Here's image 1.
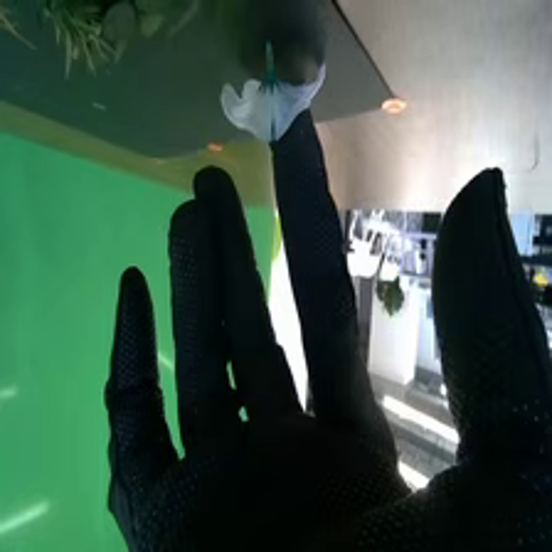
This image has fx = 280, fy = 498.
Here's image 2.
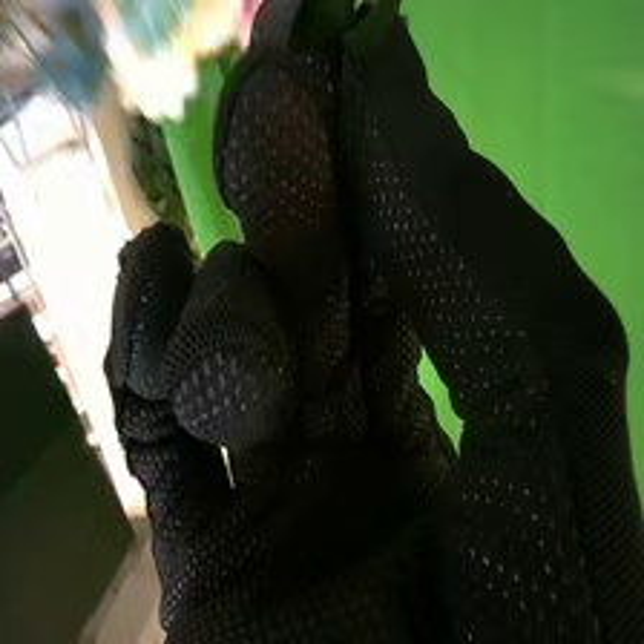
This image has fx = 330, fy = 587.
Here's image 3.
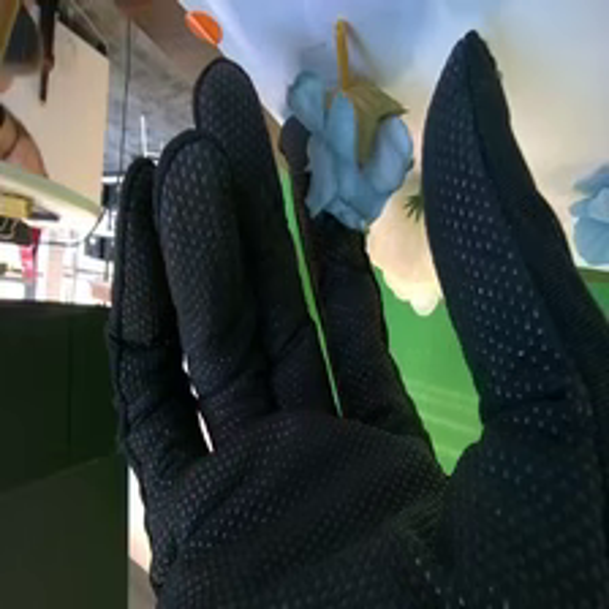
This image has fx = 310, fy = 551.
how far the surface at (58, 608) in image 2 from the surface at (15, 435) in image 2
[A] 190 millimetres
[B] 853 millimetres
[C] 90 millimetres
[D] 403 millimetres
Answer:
[A] 190 millimetres
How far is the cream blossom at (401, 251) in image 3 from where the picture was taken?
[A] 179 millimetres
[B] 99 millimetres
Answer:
[A] 179 millimetres
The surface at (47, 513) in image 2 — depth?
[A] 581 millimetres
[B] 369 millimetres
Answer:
[A] 581 millimetres
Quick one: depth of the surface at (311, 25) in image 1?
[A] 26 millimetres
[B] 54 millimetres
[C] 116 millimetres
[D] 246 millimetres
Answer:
[C] 116 millimetres
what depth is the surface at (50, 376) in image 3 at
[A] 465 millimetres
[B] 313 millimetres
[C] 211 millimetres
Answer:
[A] 465 millimetres
